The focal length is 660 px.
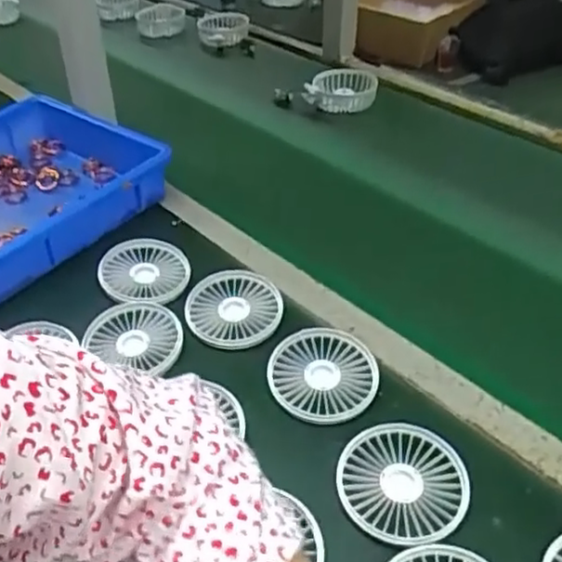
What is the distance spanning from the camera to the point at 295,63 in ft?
3.32

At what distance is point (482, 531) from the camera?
451 mm

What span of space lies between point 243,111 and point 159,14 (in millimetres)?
343

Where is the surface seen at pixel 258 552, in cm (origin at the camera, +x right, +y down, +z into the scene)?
(-1.1, 12.8, 30.8)

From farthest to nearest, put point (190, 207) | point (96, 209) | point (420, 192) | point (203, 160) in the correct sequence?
point (203, 160)
point (420, 192)
point (190, 207)
point (96, 209)

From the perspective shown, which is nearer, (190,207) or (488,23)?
(190,207)

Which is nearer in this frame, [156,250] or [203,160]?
[156,250]

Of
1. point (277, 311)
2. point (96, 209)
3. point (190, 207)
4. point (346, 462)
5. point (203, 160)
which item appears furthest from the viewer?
point (203, 160)

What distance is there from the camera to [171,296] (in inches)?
24.50

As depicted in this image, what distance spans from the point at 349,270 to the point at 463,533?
0.58 metres

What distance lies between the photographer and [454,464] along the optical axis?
0.48 m

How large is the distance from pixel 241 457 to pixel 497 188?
587 millimetres

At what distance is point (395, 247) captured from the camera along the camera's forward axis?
0.91m

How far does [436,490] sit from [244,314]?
232mm

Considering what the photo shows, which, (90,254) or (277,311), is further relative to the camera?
(90,254)

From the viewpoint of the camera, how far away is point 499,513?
463 mm

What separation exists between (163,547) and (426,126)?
0.72 metres

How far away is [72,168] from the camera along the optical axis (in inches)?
30.60

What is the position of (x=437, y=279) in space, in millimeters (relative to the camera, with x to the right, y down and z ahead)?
(205, -2, 891)

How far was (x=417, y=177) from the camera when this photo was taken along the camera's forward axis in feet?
2.73

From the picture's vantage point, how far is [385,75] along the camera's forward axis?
3.305ft

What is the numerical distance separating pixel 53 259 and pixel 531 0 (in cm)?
83.6

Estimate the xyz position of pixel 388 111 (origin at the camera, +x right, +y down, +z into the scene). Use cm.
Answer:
(14.7, -23.3, 93.8)
